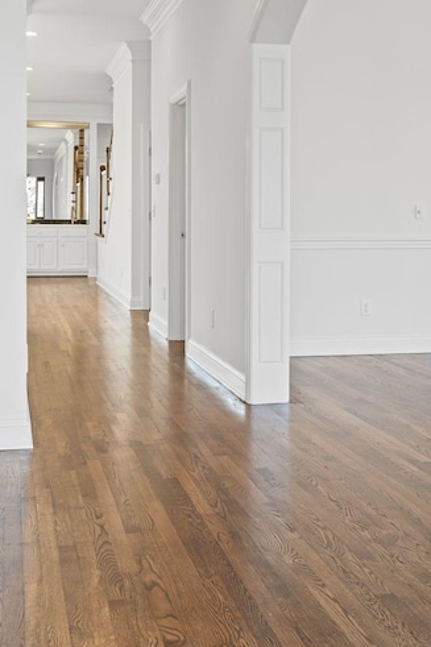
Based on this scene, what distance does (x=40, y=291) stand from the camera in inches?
475

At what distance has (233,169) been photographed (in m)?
5.42

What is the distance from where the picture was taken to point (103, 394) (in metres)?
5.38

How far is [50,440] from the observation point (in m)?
4.28

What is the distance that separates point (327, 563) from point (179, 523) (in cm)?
58

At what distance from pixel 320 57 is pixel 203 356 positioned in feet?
7.74

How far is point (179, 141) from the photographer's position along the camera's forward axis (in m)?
7.53

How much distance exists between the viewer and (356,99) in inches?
259

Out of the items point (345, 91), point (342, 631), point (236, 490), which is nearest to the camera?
point (342, 631)

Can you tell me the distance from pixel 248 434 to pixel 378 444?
64 centimetres

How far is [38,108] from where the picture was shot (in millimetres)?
14025

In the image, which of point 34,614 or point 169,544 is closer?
point 34,614

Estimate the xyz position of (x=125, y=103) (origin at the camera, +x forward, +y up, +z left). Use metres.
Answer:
(9.79, 2.46, 1.00)

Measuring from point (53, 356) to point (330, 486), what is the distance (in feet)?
11.8

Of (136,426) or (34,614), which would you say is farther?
(136,426)

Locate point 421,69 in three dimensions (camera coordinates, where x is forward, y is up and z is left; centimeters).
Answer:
(669, 194, -156)

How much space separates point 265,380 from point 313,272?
5.74 feet

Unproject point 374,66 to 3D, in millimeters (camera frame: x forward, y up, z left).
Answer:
(6599, 1930, -1197)

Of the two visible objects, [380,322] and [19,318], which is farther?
[380,322]

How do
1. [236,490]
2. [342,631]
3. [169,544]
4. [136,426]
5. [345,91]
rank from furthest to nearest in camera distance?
1. [345,91]
2. [136,426]
3. [236,490]
4. [169,544]
5. [342,631]

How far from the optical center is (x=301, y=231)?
21.7 feet

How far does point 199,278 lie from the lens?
21.2 ft

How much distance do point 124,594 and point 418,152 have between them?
5015 millimetres
